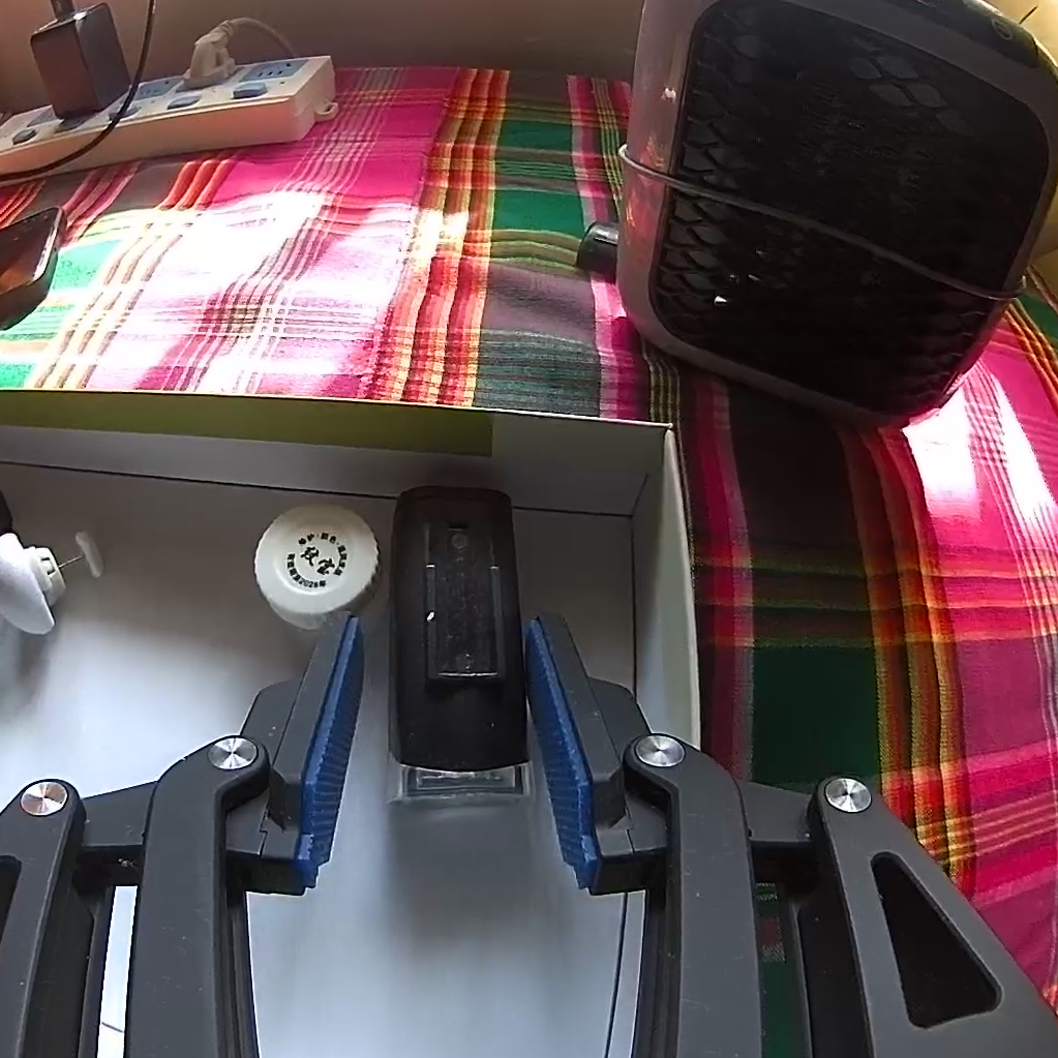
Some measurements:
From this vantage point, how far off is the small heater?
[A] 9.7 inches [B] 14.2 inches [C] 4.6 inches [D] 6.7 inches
C

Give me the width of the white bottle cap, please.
1.0 inches

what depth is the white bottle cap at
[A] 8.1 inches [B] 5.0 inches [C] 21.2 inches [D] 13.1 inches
B

